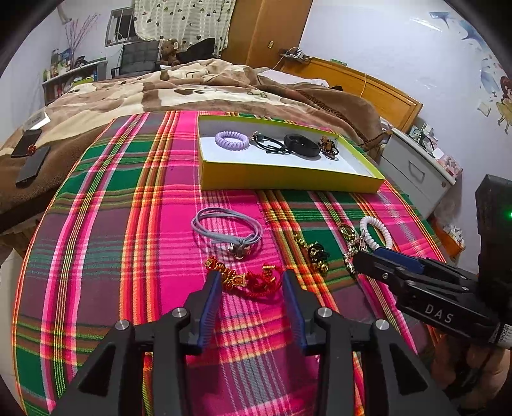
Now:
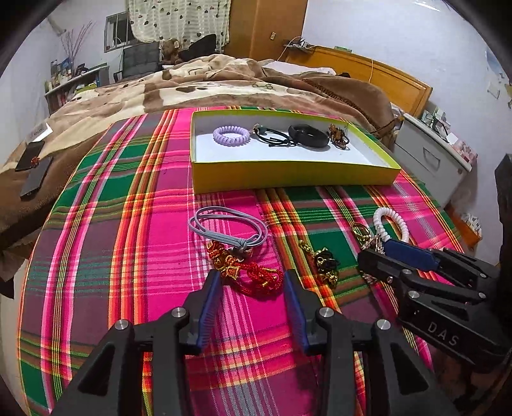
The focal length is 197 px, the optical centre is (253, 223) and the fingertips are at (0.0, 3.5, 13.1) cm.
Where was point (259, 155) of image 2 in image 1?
[259, 159]
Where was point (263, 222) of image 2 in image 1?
[261, 220]
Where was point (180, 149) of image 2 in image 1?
[184, 149]
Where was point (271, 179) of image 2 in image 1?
[269, 181]
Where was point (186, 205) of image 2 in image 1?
[194, 200]
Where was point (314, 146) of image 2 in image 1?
[306, 155]
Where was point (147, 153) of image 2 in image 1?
[153, 149]
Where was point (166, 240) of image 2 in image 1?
[177, 228]
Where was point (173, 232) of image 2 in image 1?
[183, 222]
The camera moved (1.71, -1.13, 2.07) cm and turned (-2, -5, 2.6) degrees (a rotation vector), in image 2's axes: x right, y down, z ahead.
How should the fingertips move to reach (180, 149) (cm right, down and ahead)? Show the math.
Same point in image 1: (184, 149)
Lens distortion: noticeable, but triangulation still works here
Corrected for the turn = (184, 149) rotated by (2, 5, -2.6) degrees = (199, 146)
Shift in x = 199 - 180 = 19 px
Pixels from centre = 199 - 253 = -54 px
Depth = (focal length * move right - pixels from centre * move ahead) / shift = (197 * 1.71 - (-54) * 2.07) / 19 = (336.87 - (-111.78)) / 19 = 448.65 / 19 = 23.6 cm
Right of the camera: about -9.8 cm
Down from the camera: about -9.9 cm
From the fingertips = (right, down, depth) - fingertips = (-9.8, -9.9, 23.6) - (0.0, 3.5, 13.1) = (-9.8, -13.4, 10.5) cm
Between the fingers? no
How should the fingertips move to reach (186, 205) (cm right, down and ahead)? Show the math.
Same point in image 1: (194, 200)
Lens distortion: small
Corrected for the turn = (194, 200) rotated by (2, 5, -2.6) degrees = (211, 196)
Shift in x = 211 - 186 = 25 px
Pixels from centre = 211 - 253 = -42 px
Depth = (focal length * move right - pixels from centre * move ahead) / shift = (197 * 1.71 - (-42) * 2.07) / 25 = (336.87 - (-86.94)) / 25 = 423.81 / 25 = 17.0 cm
Right of the camera: about -6.0 cm
Down from the camera: about -1.6 cm
From the fingertips = (right, down, depth) - fingertips = (-6.0, -1.6, 17.0) - (0.0, 3.5, 13.1) = (-6.0, -5.1, 3.9) cm
Between the fingers? no
